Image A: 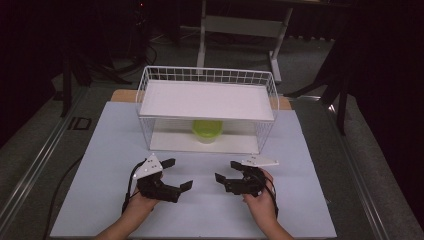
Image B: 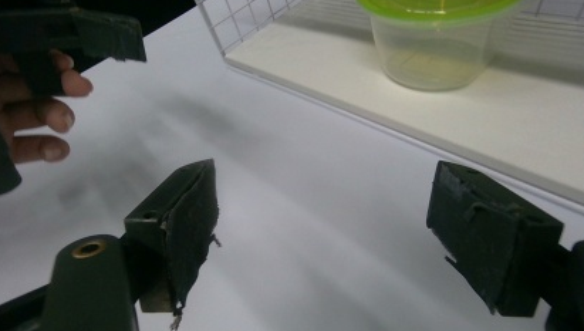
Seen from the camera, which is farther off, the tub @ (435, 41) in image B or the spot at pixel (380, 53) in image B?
The spot at pixel (380, 53) in image B, it's more distant.
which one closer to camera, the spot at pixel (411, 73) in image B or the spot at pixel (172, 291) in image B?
The closer one is the spot at pixel (172, 291) in image B.
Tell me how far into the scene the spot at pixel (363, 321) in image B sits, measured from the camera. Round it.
15 centimetres from the camera.
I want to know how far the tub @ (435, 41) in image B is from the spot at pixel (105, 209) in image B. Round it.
Straight line: 27 centimetres.
